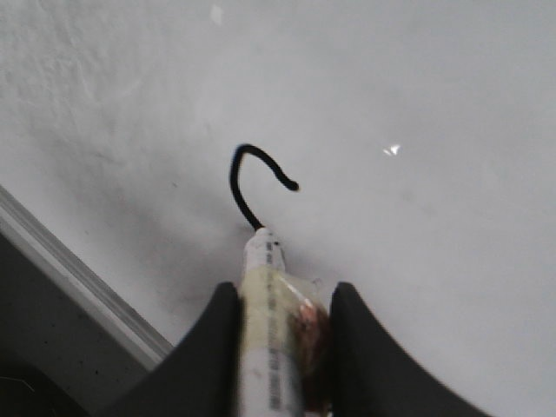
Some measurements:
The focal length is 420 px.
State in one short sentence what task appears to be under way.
The gripper seems to be drawing a line on a pale surface with a marker.
Compare the depth of the white marker at pixel (269, 338) and the hooked black stroke at pixel (234, 177); which is closer to the camera? Answer in JSON.
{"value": "white marker"}
Along the viewing direction, how far away is the point at (69, 225)? Answer in millimeters. Answer in JSON.
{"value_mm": 216}
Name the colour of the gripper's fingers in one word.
Black
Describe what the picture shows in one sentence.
A dark gripper holds a pen-like object at the end of a curved black mark on a light grey surface, with a straight edge and a darker area at the lower left.
Estimate, in the real 3D scene, the distance from the point at (334, 61) to the white marker at pixel (269, 338). Answer in millimeters. Answer in JSON.
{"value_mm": 107}
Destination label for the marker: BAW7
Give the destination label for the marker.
The label is BAW7.
